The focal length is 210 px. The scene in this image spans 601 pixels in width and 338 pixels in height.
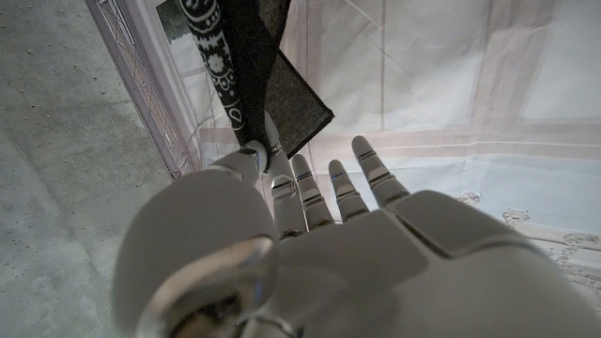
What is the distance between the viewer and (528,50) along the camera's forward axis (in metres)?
0.17

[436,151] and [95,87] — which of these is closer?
[436,151]

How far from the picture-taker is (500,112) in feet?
0.64

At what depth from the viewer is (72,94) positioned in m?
0.53

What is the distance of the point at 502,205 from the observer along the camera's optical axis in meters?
0.25

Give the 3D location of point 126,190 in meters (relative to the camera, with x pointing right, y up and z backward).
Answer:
(-0.536, -0.046, -0.659)

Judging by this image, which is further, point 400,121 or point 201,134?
point 201,134

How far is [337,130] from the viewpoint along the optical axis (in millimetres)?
274

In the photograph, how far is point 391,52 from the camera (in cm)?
21.5

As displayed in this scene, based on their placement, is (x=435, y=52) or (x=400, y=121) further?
(x=400, y=121)

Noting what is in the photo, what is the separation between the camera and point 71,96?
53.1cm

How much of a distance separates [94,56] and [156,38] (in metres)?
0.27

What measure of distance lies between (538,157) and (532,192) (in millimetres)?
43

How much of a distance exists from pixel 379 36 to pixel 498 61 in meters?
0.10

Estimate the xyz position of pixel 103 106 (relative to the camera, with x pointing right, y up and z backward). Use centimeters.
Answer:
(-54.4, 17.6, -59.1)

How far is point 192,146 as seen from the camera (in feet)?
1.83

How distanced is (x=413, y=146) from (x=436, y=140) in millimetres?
22

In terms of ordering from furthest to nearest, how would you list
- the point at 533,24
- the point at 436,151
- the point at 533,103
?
the point at 436,151 → the point at 533,103 → the point at 533,24

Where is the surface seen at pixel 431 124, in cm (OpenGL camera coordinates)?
(14.5, 4.9, -22.3)

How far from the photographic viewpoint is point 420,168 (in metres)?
0.26

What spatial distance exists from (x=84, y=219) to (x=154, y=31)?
498 mm

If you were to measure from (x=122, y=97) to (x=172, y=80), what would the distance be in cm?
27.7

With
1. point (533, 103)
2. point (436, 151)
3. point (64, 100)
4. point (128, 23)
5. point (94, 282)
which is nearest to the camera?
point (533, 103)
